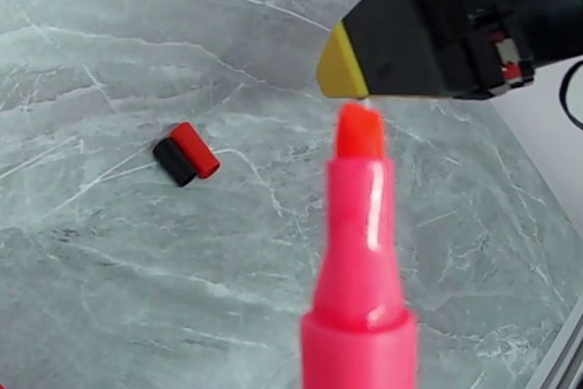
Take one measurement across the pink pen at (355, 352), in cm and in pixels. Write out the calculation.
Actual size ≈ 1.4 cm
Edge pixels: (302, 352), (415, 352)
Size in the image = 415 - 302 = 113 px
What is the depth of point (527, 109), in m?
0.580
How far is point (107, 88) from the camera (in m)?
0.280
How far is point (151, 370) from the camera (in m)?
0.237
